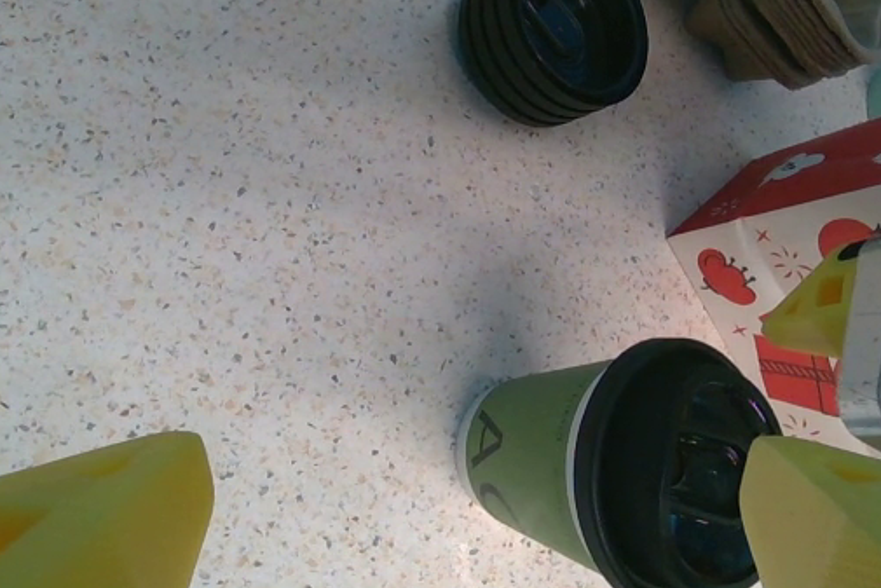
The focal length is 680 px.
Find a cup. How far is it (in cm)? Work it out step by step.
Pixel: (580, 473)
Edges: (572, 559), (705, 344)
Apparent size = √((705 − 572)² + (559 − 344)²) = 253 px
True size ≈ 8.3 cm
Depth = focal length × true size ÷ apparent size = 680 × 8.3 ÷ 253 = 22.3 cm
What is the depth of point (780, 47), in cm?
39.5
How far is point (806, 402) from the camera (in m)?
0.38
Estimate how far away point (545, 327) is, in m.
0.34
